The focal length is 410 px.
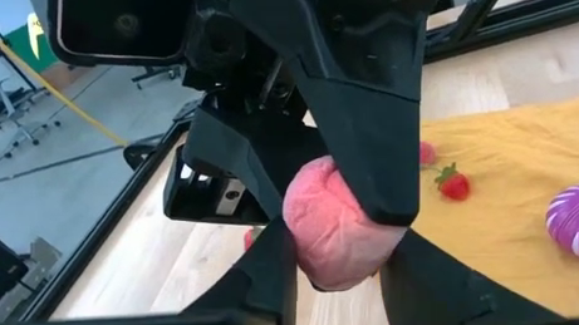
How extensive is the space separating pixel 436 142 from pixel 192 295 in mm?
298

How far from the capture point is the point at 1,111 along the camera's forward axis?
16.152 ft

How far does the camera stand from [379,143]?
8.8 cm

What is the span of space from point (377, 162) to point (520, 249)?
262 mm

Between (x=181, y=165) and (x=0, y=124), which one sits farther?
(x=0, y=124)

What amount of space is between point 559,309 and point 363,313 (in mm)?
133

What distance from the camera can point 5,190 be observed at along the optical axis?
3717mm

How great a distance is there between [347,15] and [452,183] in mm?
280

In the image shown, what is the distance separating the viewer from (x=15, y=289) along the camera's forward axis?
206.3 centimetres

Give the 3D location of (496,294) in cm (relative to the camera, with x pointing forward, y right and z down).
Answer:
(6.3, 3.4, 2.1)

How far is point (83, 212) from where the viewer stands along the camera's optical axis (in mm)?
2644

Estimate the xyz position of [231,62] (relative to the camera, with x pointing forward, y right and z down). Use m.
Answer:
(0.145, -0.020, -0.035)

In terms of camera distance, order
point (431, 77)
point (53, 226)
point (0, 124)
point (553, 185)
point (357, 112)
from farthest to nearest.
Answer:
point (0, 124) → point (53, 226) → point (431, 77) → point (553, 185) → point (357, 112)

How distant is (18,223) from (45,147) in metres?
1.503

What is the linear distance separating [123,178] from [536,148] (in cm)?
281.6

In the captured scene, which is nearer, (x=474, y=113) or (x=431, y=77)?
(x=474, y=113)

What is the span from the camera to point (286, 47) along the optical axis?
0.342 ft

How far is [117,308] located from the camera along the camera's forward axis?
0.449 meters

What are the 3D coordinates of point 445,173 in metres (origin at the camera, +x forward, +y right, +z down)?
(0.363, 0.142, 0.010)

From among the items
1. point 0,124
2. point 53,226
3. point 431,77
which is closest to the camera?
point 431,77

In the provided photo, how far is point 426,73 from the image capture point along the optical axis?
0.561 metres

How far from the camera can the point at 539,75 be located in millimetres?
448

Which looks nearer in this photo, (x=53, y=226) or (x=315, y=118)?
(x=315, y=118)
